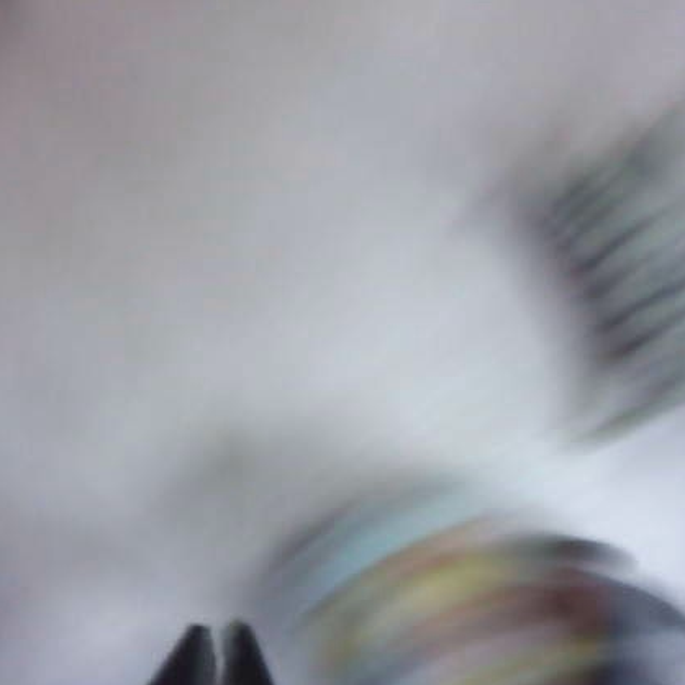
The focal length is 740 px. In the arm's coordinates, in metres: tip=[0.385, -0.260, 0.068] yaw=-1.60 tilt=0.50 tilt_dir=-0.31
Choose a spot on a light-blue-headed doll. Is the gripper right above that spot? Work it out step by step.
Light-blue-headed doll: pixel (495, 638)
Where the gripper would land: (213, 572)
Gap right in the image ≈ 0.045 m
Gap up in the image ≈ -0.009 m
Image right, in the arm's axes = (cos(yaw), sin(yaw)) = (cos(-1.60), sin(-1.60)) = (-0.029, -1.000)
Image up, in the arm's axes = (-sin(yaw), cos(yaw)) = (1.000, -0.029)
Move = gap right × image right + gap up × image up = 0.045 × (-0.029, -1.000) + (-0.009) × (1.000, -0.029) = (-0.010, -0.045) m
Goal = tip + move = (0.385, -0.260) + (-0.010, -0.045) = (0.375, -0.305) m
Distance to move = √((-0.010)² + (-0.045)²) = 0.046 m
Lined up (within 0.02 m)? 0.046 ≥ 0.02, so no
